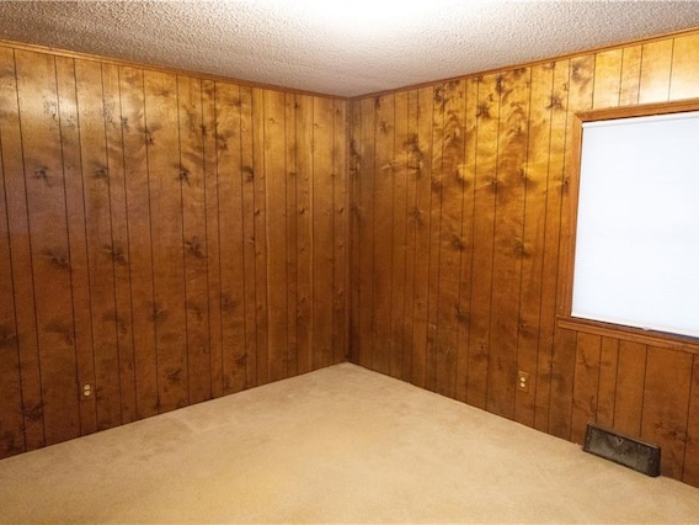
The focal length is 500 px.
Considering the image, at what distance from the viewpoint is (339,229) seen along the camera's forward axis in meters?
4.41

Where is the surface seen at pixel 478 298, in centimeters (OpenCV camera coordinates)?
(91, 26, 351)

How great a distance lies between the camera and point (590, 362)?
296 cm

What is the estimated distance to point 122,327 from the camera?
3275 millimetres

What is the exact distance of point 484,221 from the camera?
3408 millimetres

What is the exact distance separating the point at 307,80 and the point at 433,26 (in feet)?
4.70

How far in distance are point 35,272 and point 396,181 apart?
2563 millimetres

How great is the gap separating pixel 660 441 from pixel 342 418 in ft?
6.25

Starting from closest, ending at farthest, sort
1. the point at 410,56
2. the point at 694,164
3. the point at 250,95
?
the point at 694,164, the point at 410,56, the point at 250,95

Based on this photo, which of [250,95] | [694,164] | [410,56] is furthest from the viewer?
[250,95]

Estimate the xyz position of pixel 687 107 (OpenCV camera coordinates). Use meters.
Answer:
(1.71, -0.78, 2.48)

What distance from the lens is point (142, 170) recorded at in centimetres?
326

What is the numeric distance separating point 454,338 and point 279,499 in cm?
177

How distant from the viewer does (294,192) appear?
409cm

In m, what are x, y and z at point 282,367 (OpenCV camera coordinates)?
(-0.56, 0.88, 4.16)

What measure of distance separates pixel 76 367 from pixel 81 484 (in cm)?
76

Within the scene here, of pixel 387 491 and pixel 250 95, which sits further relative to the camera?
pixel 250 95

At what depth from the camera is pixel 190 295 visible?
356 cm

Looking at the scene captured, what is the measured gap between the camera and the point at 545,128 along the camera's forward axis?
10.0 ft

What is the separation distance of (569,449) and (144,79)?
3.52 metres

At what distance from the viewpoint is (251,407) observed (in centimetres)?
361

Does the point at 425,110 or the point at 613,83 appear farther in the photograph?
the point at 425,110

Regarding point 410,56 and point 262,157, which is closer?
point 410,56
